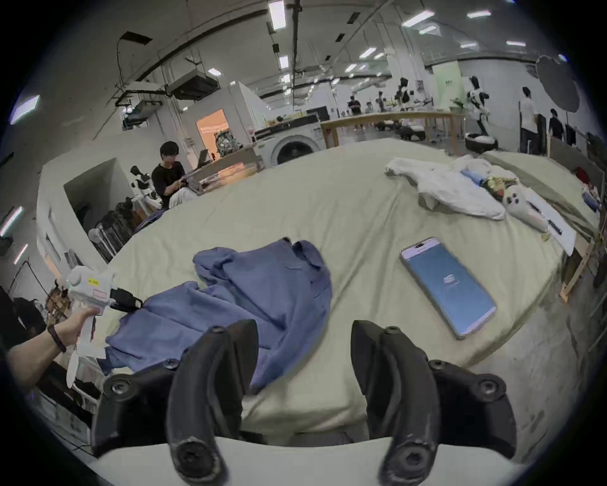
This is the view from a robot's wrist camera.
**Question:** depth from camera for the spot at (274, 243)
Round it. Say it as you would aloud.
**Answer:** thirty-four centimetres

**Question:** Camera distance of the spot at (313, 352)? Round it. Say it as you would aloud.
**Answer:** eighteen centimetres

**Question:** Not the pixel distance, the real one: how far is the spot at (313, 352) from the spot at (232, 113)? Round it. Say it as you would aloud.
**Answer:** six hundred ninety centimetres

